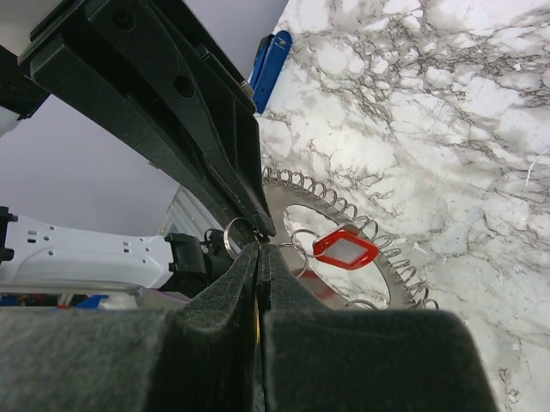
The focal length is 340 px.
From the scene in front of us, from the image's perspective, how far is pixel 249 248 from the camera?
134 mm

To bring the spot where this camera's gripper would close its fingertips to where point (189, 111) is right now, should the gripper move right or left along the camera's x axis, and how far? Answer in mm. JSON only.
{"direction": "left", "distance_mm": 32}

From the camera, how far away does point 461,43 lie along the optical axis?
40.9 cm

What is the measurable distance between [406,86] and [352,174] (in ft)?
0.445

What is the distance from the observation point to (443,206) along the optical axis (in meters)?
0.385

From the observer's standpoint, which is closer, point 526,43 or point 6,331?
point 6,331

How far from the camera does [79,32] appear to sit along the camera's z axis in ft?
0.443

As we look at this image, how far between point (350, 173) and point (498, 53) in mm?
219

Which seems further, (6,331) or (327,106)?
(327,106)

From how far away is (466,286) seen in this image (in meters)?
0.353

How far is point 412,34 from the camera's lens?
45.7 centimetres

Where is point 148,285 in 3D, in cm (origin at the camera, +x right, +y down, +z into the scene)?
(-18.0, 10.9, 47.2)

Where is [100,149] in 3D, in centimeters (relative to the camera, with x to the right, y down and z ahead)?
(-34.2, -11.3, 65.4)

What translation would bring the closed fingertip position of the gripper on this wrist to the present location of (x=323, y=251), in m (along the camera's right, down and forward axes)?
(0.031, 0.005, 0.028)

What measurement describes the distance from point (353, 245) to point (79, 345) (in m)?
0.161

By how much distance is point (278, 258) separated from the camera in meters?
0.120

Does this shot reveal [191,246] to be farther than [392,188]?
Yes

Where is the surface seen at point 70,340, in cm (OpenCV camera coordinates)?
(-2.0, 1.3, 3.2)

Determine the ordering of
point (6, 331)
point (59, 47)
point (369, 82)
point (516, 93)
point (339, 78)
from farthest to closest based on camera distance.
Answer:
point (339, 78) → point (369, 82) → point (516, 93) → point (59, 47) → point (6, 331)

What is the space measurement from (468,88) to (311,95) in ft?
0.802

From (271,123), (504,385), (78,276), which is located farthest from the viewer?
(271,123)

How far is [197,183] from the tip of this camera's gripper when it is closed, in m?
0.044

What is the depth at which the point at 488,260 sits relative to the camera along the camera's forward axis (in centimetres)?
34.3

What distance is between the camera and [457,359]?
0.103 ft

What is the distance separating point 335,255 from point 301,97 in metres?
0.455

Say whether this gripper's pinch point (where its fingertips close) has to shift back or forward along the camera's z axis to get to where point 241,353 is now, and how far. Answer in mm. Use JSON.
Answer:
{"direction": "back", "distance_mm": 92}

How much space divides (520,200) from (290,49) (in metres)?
0.463
